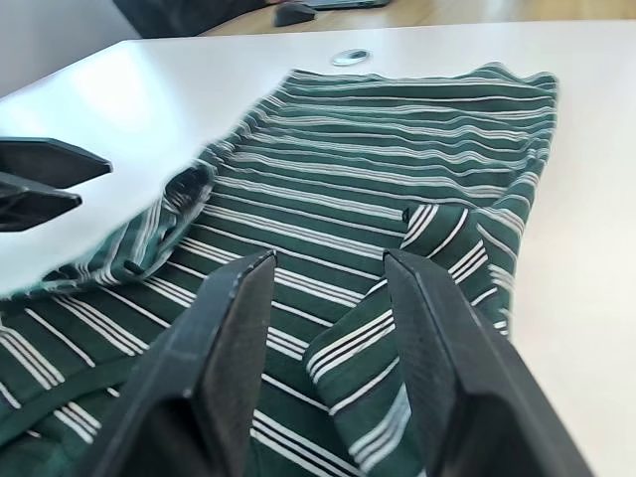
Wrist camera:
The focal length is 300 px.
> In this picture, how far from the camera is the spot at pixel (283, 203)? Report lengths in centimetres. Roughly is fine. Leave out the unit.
24
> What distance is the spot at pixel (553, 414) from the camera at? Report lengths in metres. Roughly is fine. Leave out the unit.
0.05
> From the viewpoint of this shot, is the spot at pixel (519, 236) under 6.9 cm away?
No.
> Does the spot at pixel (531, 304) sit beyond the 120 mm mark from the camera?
Yes.
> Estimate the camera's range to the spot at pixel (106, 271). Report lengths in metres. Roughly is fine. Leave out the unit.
0.21
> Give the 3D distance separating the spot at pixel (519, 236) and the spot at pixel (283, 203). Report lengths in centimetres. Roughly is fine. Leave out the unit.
16
